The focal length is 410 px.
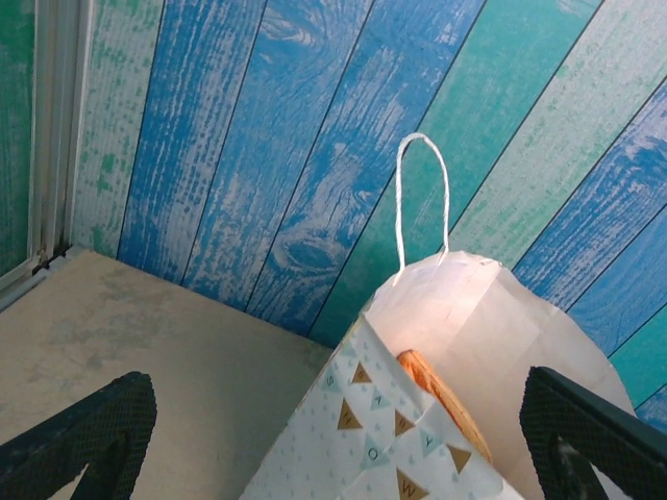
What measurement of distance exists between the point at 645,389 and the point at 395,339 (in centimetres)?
44.4

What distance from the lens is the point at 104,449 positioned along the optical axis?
0.254 ft

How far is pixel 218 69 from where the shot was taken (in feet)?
1.411

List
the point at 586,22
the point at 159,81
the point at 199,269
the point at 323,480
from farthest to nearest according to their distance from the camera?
the point at 199,269, the point at 159,81, the point at 586,22, the point at 323,480

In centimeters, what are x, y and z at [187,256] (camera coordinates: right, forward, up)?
(-19.9, 54.6, -0.8)

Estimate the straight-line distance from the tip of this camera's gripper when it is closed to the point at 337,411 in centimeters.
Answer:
13.5

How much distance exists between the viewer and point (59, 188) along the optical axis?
1.623 ft

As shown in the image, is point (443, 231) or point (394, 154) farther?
point (443, 231)

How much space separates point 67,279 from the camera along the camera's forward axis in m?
0.480

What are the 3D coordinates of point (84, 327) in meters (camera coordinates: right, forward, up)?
(-0.273, 0.440, -0.084)

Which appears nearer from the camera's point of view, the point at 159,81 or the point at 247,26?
the point at 247,26

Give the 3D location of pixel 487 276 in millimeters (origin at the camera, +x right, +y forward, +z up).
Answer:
(131, 351, -22)

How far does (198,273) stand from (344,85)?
1.023 feet

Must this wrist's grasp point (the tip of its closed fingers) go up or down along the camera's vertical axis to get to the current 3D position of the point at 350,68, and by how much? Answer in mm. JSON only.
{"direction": "up", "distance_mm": 220}

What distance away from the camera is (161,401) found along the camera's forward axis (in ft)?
1.341

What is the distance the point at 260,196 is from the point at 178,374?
222mm

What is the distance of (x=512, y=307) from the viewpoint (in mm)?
340

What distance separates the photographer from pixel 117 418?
81 millimetres

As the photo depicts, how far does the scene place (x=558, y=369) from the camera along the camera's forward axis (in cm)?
30.7

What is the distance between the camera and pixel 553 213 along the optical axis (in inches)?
18.26

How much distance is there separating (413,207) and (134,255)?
0.377 m

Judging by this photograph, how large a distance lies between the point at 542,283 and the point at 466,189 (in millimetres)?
163

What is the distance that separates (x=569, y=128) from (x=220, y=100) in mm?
373

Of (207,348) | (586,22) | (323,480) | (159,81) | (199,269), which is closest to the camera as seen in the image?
(323,480)

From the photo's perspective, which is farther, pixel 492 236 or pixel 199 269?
pixel 199 269

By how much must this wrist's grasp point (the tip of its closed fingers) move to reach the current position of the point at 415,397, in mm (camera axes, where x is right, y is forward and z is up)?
(36, 90, -34)

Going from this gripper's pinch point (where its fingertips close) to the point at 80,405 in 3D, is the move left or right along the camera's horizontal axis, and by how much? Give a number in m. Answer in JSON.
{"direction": "left", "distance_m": 0.048}
